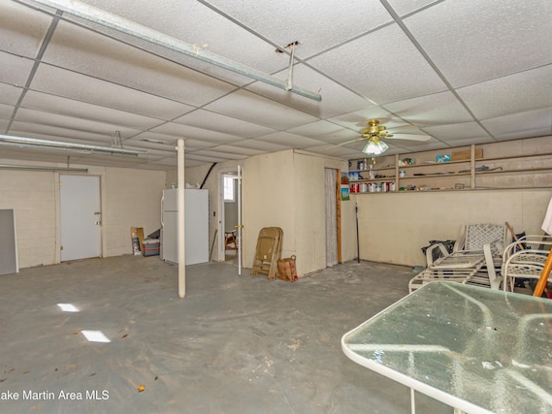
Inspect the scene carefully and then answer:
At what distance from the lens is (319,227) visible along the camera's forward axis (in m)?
5.43

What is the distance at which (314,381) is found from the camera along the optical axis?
211cm

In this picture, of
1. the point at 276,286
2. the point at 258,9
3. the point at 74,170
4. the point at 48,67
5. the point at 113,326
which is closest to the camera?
the point at 258,9

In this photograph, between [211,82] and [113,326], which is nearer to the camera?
[211,82]

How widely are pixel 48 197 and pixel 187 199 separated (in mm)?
3157

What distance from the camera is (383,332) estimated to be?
1224 mm

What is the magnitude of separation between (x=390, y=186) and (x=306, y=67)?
456 cm

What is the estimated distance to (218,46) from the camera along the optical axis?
170 centimetres

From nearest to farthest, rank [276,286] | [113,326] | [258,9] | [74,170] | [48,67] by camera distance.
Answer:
1. [258,9]
2. [48,67]
3. [113,326]
4. [276,286]
5. [74,170]

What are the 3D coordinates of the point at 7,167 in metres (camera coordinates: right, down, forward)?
(-4.97, -0.73, 4.81)

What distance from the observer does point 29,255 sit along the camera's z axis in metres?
5.67

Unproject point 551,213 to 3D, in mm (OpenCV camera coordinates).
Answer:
(2047, 50, 2104)

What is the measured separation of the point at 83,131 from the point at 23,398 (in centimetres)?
303

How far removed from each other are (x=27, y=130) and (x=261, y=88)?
3393 mm

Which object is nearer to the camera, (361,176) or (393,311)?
(393,311)

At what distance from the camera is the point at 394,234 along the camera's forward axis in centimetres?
598

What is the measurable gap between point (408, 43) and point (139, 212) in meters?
7.39

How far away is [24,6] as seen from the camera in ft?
4.28

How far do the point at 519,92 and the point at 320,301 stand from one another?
3.11 m

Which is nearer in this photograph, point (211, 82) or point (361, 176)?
point (211, 82)

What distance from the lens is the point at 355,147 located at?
497cm

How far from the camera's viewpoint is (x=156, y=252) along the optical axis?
7029 mm

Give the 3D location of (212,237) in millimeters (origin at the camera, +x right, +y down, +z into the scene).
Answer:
(-1569, 741, 6638)
